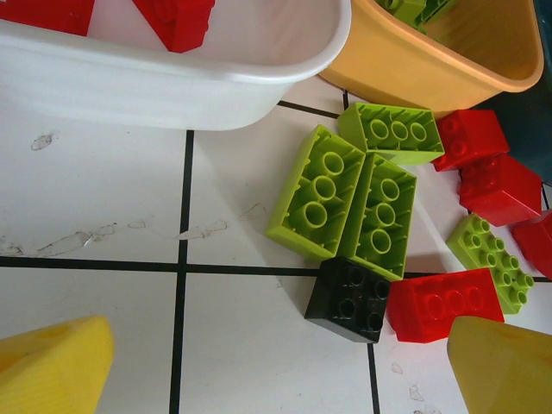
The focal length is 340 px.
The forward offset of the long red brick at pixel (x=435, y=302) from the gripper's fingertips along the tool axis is 7.1 cm.
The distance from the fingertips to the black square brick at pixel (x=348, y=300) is 7.1 cm.
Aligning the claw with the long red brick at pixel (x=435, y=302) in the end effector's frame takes 8.4 cm to the right and 5.2 cm down.
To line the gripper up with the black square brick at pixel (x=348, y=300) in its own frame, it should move 3.2 cm to the right and 3.5 cm down.
